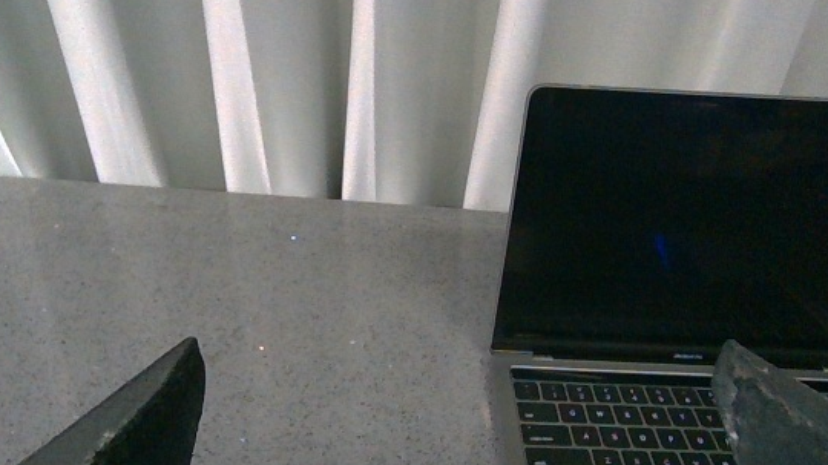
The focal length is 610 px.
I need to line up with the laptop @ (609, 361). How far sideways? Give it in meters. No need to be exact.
Right: 0.15 m.
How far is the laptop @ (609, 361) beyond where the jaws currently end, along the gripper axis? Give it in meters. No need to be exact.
0.27 m.
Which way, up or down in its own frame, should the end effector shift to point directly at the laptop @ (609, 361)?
Down.
